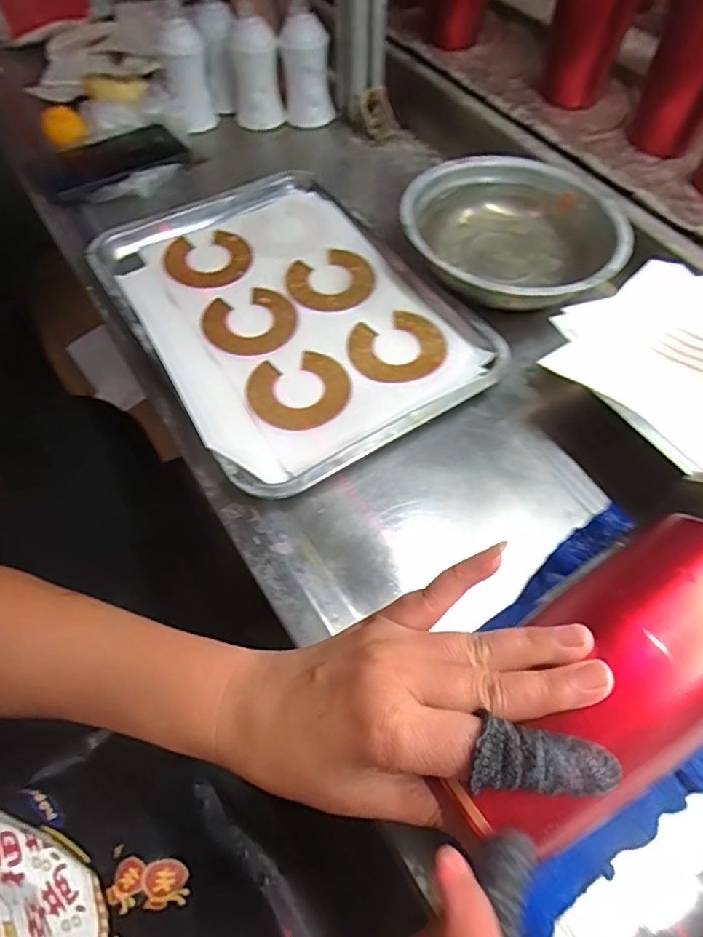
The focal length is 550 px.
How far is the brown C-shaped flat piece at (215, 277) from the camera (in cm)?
54.7
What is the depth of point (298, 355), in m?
0.471
